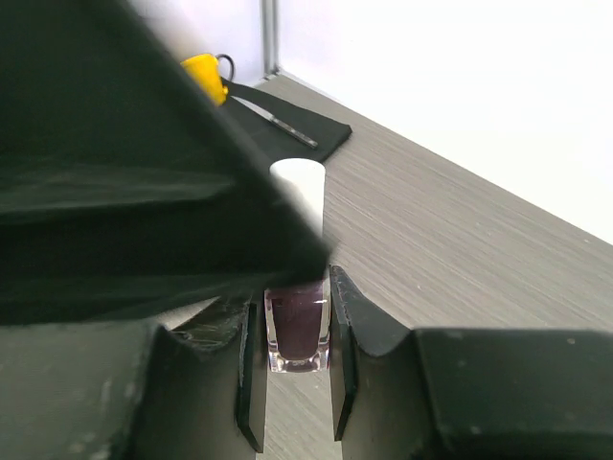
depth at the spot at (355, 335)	0.079 metres
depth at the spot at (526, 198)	0.602 metres
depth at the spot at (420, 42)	0.617 metres
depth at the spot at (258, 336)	0.100 metres
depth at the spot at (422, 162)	0.649 metres
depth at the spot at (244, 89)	0.758 metres
